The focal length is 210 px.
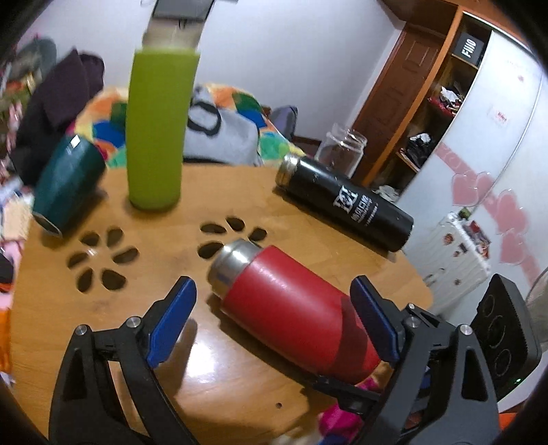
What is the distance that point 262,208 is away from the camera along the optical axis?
0.267m

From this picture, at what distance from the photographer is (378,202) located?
26.1 cm

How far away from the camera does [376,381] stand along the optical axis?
0.139m

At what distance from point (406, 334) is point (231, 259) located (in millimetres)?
105

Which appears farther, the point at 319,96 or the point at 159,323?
the point at 319,96

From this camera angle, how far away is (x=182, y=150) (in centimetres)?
19.5

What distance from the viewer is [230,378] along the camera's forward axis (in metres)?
0.114

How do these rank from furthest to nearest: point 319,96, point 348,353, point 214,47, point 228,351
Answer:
point 319,96, point 214,47, point 228,351, point 348,353

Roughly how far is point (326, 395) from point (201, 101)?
0.631 meters

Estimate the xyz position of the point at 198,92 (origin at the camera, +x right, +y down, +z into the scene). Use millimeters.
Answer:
(-219, -370, 497)

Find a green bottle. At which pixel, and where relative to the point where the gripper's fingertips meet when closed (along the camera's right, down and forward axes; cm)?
(158,130), offset (-10.1, -11.4, 2.1)

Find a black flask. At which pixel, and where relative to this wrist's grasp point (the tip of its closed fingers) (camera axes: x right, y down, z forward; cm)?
[346, 202], offset (9.4, -5.9, 13.3)

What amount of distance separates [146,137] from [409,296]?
1.178 ft

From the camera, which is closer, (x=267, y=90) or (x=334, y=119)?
(x=267, y=90)

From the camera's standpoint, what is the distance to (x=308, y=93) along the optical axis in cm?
180.3

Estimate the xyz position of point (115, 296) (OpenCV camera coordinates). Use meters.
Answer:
(-0.126, 0.060, 0.123)

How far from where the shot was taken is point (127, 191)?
208 mm

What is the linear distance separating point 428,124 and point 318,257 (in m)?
1.729

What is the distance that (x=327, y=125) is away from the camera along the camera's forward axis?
7.306ft
